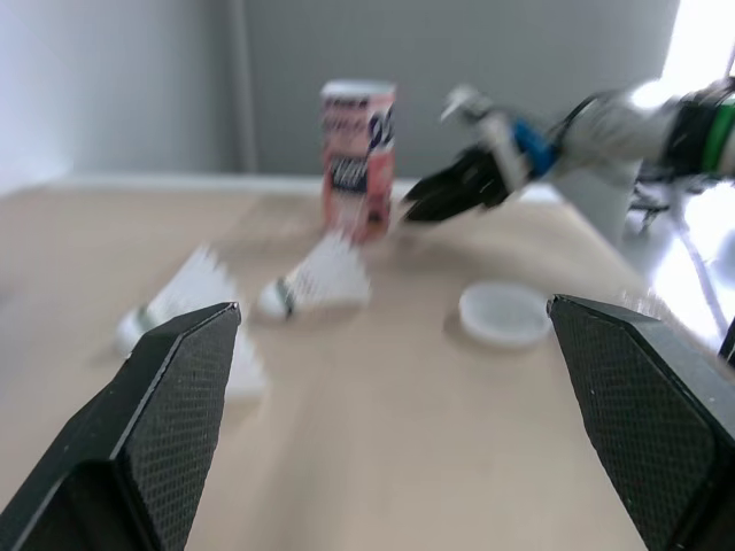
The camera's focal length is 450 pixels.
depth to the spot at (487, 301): 0.361 meters
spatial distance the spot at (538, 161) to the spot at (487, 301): 0.155 meters
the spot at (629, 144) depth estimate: 0.383 meters
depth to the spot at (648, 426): 0.068 meters
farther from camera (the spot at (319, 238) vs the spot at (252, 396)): The spot at (319, 238)
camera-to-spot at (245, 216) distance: 0.550 meters
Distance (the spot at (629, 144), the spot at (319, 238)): 0.305 meters
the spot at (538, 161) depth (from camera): 0.421 meters
